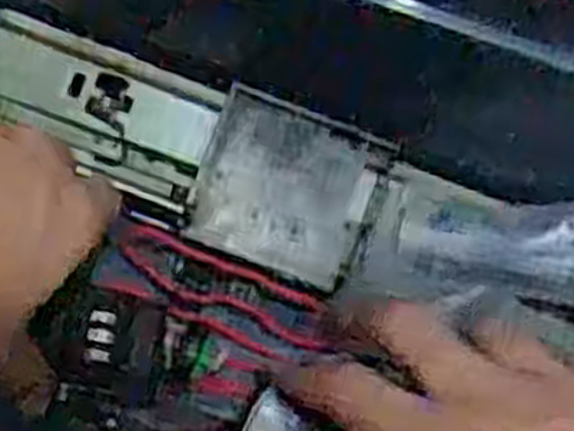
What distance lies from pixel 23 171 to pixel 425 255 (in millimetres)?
187

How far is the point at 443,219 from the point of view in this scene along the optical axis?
466mm

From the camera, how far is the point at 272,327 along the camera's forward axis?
47.4 centimetres

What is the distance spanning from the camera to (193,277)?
1.574 ft

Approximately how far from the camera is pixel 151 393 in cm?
47.0

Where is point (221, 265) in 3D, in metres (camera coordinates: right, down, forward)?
(-0.028, 0.021, 0.478)

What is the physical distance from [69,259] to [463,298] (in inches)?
6.95

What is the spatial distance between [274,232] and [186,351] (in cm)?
6.3

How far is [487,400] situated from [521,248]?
0.105 m

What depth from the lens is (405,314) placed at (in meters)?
0.406

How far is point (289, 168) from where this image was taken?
48.2cm

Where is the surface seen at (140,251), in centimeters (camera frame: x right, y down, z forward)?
(-6.3, 1.5, 47.8)

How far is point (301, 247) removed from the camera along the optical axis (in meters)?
0.477

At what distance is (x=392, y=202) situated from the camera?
0.478 metres

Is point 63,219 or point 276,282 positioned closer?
point 63,219

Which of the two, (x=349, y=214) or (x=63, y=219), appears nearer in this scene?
(x=63, y=219)

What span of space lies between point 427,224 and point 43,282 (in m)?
0.178

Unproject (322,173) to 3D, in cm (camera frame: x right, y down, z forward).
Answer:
(1.5, -1.8, 48.3)

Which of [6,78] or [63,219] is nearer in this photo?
[63,219]

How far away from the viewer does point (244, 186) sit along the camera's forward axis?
1.569 feet

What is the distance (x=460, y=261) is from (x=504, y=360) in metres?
0.083
